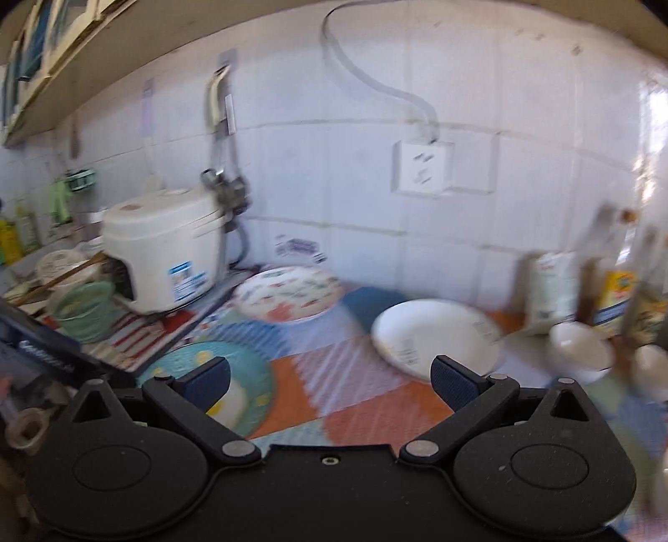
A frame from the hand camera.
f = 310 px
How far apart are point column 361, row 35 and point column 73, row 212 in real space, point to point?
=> 53.5 inches.
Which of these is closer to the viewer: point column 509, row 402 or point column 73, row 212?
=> Point column 509, row 402.
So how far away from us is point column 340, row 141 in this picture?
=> 20.2 inches.
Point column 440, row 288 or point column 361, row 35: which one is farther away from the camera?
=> Point column 440, row 288.
